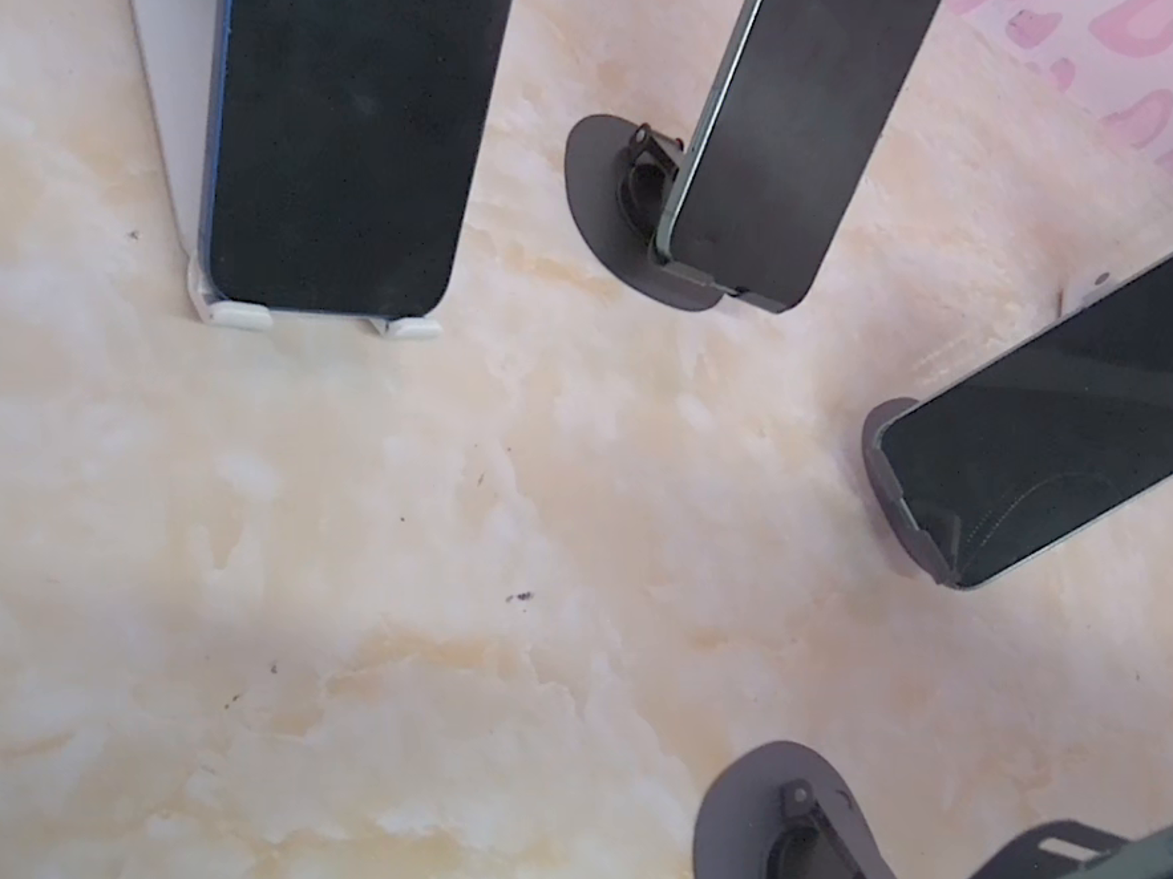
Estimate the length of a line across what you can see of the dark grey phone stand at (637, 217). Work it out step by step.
Physical size ≈ 8.0 cm
Edges: (609, 116), (661, 301)
Size in pixels = √((661 − 609)² + (301 − 116)²) = 192 px
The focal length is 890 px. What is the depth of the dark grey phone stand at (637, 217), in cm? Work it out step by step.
Depth = focal length × physical size / size in pixels = 890 × 8.0 / 192 = 37.1 cm
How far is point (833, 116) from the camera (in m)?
0.31
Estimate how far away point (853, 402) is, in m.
0.39
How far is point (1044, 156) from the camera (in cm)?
61.2
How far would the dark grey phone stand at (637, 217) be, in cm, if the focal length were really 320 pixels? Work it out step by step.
Depth = focal length × physical size / size in pixels = 320 × 8.0 / 192 = 13.3 cm
